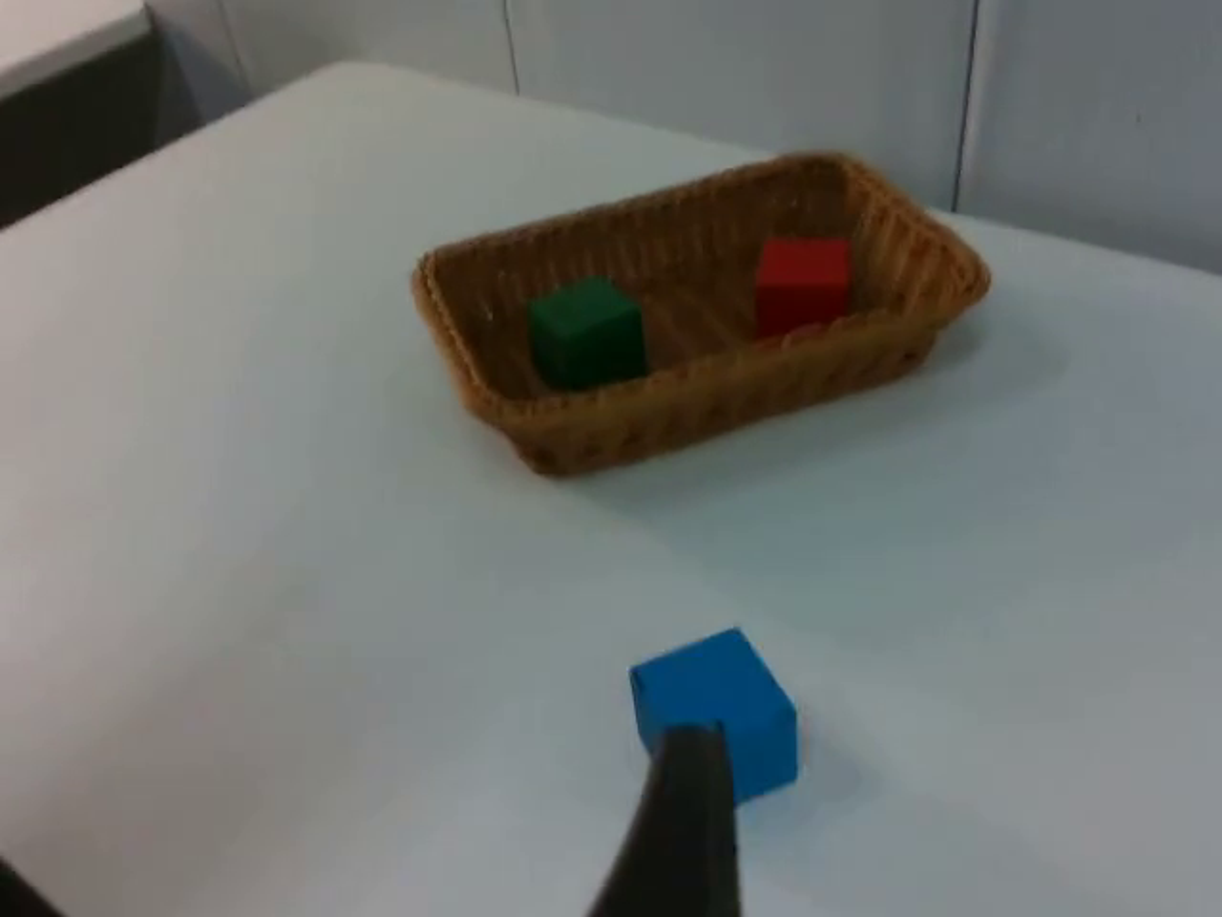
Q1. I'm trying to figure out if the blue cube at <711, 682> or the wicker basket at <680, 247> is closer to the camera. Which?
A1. Of the two, the blue cube at <711, 682> and the wicker basket at <680, 247>, the one nearest the camera is the blue cube.

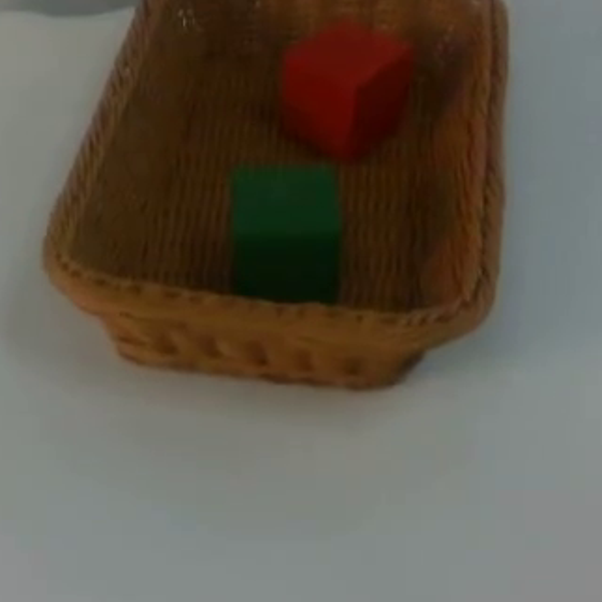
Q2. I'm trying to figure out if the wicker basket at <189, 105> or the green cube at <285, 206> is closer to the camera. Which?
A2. Of the two, the wicker basket at <189, 105> and the green cube at <285, 206>, the one nearest the camera is the green cube.

